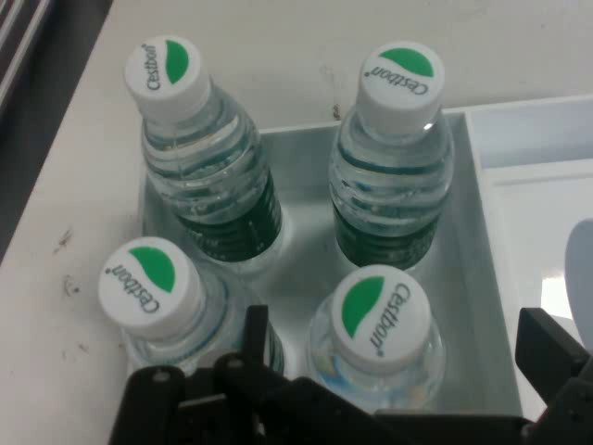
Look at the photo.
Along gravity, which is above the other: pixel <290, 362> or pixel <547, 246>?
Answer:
Pixel <547, 246>.
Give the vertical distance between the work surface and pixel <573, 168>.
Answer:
0.075 meters.
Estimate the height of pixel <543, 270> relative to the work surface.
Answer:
0.071 meters.
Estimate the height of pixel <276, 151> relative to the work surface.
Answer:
0.057 meters.
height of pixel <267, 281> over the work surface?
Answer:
0.000 meters.
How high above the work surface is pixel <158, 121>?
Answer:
0.170 meters.
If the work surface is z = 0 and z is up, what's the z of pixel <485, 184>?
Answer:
0.075 meters.
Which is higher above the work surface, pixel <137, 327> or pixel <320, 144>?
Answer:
Pixel <137, 327>.
